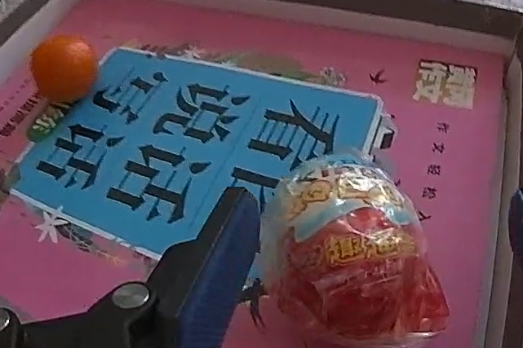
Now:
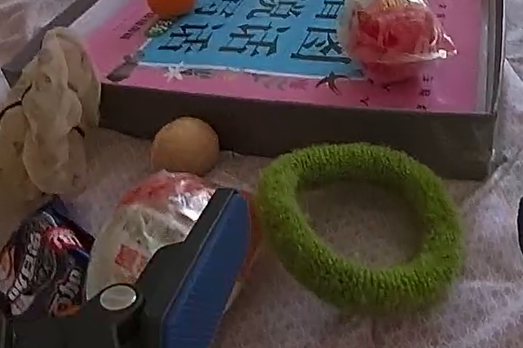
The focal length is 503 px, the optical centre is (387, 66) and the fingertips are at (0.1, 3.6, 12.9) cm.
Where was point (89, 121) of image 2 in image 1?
out of view
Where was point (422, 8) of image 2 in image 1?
[400, 252]
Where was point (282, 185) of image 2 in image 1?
out of view
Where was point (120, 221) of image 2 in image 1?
out of view
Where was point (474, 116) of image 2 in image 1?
out of view
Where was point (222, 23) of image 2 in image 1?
[121, 134]
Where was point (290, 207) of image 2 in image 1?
out of view
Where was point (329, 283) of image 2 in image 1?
out of view
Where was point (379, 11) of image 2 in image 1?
[323, 265]
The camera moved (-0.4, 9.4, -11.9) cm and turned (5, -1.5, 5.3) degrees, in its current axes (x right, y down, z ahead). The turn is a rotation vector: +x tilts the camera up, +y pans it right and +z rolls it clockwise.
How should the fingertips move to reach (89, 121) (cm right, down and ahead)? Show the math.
Same point in image 1: out of view, so can't triangulate
Depth ≈ 21.6 cm
Right of the camera ≈ -14.8 cm
Down from the camera ≈ 2.8 cm
From the fingertips = (right, down, depth) - fingertips = (-14.8, 2.8, 21.6) - (0.1, 3.6, 12.9) = (-14.9, -0.8, 8.7) cm
Would closing now pinch that exact spot? no
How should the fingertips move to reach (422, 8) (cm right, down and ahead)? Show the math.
Same point in image 1: (400, 252)
Lens distortion: small
Corrected for the turn = (400, 252) rotated by (-5, 1.5, -5.3) degrees = (434, 301)
Shift in y = 301 - 8 = 293 px
Pixels from centre = 301 - 66 = 235 px
Depth = (focal length * move down - pixels from centre * move ahead) / shift = (503 * 9.4 - 235 * (-11.9)) / 293 = (4728.2 - (-2796.5)) / 293 = 7524.7 / 293 = 25.7 cm
Right of the camera = (x - centre x) * depth / focal length = (422 - 387) * 25.7 / 503 = 1.8 cm
Down from the camera = (y - centre y) * depth / focal length = (8 - 66) * 25.7 / 503 = -3.0 cm
From the fingertips = (right, down, depth) - fingertips = (1.8, -3.0, 25.7) - (0.1, 3.6, 12.9) = (1.7, -6.6, 12.8) cm
Would closing now pinch that exact spot? no
